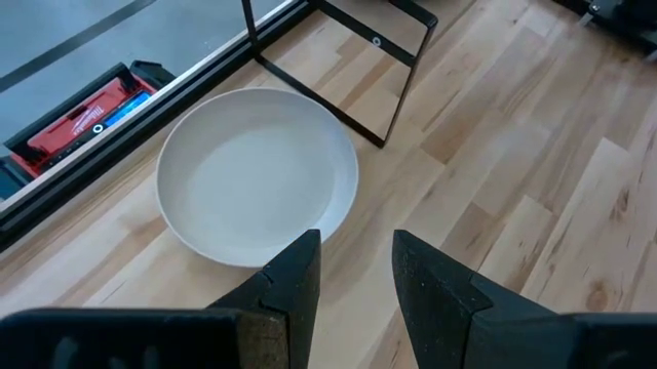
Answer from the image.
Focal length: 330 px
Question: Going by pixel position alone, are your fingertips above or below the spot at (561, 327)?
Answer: Above.

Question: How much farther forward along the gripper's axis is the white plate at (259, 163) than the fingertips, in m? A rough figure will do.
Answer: Approx. 0.26 m.

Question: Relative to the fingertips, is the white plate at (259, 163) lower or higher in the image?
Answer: Higher.

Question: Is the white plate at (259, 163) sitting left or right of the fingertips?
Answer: Left.

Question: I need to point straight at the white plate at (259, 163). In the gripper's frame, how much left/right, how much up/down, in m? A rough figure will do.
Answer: 0.09 m to the left, then 0.05 m down.

